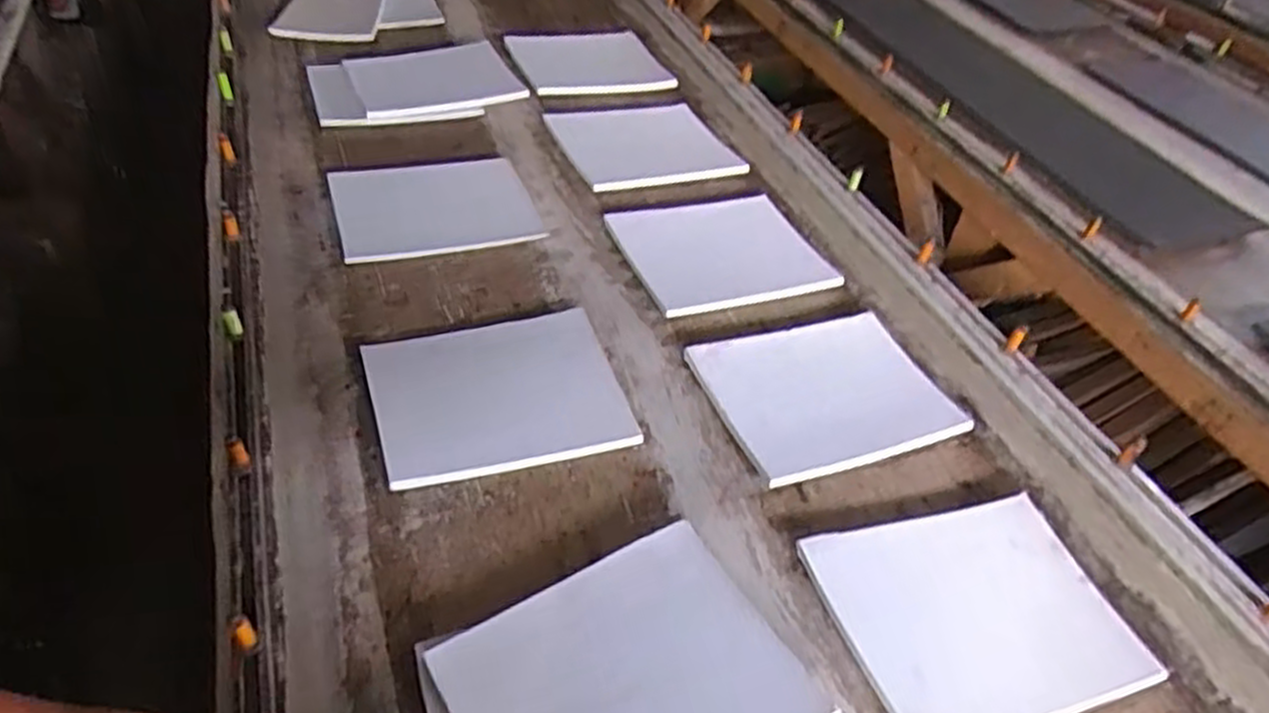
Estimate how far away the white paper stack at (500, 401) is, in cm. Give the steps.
Edges: (375, 422), (616, 377)
Real span ≈ 27.5 cm
Span in the image = √((616 − 375)² + (422 − 377)²) = 245 px
Focal length ≈ 800 px
Depth = focal length × real span ÷ span in the image = 800 × 27.5 ÷ 245 = 89.8 cm
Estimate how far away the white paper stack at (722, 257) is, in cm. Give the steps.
Edges: (605, 216), (842, 284)
Real span ≈ 35.3 cm
Span in the image = √((842 − 605)² + (284 − 216)²) = 247 px
Depth = focal length × real span ÷ span in the image = 800 × 35.3 ÷ 247 = 114.3 cm
